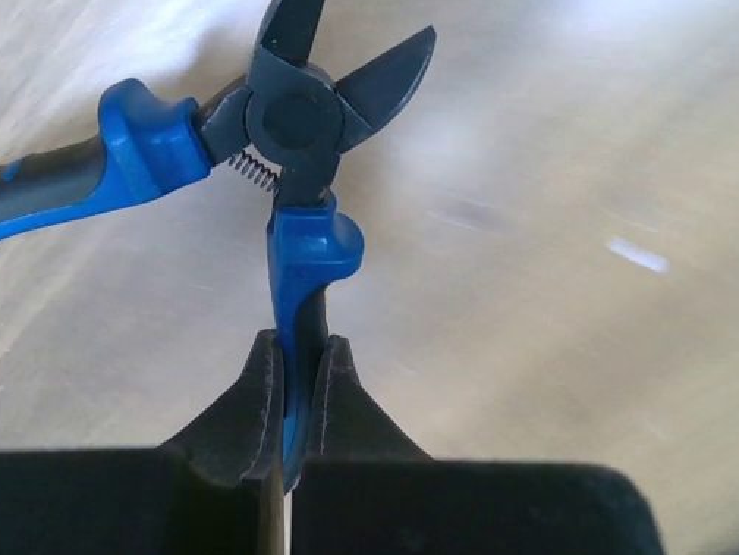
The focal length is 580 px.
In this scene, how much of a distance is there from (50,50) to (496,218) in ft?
0.438

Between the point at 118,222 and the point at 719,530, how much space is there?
0.269 meters

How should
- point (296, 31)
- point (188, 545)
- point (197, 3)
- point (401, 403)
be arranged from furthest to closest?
point (401, 403) → point (197, 3) → point (296, 31) → point (188, 545)

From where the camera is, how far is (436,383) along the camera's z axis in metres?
0.206

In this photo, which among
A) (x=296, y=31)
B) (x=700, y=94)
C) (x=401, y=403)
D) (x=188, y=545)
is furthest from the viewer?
(x=401, y=403)

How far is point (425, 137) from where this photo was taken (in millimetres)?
164

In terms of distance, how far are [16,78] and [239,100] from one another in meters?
0.088

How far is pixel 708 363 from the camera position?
0.209 metres

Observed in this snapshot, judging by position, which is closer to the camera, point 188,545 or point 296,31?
point 188,545

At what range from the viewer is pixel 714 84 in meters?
0.163

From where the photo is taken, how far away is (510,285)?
0.619ft

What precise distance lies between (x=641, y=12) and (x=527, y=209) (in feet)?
0.193

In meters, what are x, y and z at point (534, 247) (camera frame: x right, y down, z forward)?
(0.051, -0.009, 0.183)

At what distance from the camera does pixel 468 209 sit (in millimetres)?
175

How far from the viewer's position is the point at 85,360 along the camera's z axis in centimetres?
19.1

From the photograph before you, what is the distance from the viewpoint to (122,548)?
3.0cm

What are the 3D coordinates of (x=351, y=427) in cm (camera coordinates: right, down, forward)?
(-0.3, 2.2, 8.6)

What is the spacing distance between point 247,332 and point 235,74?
0.271 feet

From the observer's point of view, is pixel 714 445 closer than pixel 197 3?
No

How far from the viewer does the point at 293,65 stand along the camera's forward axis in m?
0.098

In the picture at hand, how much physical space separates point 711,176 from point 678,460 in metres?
0.116

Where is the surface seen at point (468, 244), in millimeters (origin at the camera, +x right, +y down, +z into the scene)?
(31, -10, 181)

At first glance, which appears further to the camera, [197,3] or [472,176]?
[472,176]
